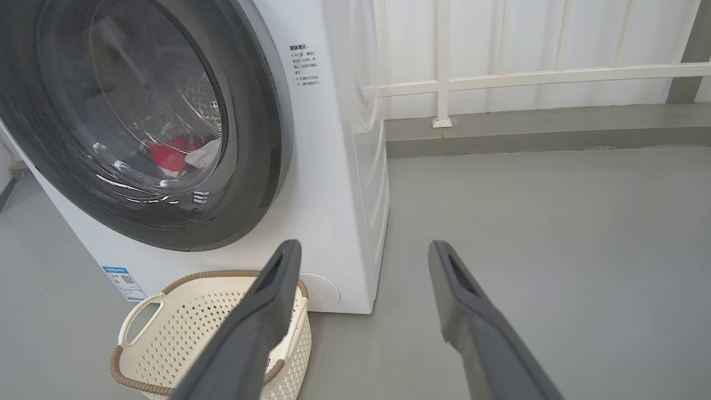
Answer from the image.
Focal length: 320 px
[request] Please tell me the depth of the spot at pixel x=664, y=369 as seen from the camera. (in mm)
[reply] Somewhere near 471 mm.
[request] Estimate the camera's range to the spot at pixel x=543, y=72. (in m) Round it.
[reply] Its depth is about 1.12 m.
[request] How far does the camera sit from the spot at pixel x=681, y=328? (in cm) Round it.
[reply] Maybe 52 cm.
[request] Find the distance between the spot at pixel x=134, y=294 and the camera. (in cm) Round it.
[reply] Its depth is about 72 cm.
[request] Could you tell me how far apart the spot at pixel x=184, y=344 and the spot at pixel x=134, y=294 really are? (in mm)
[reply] Around 218 mm, point to point.
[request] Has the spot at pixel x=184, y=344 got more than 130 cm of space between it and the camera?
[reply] no
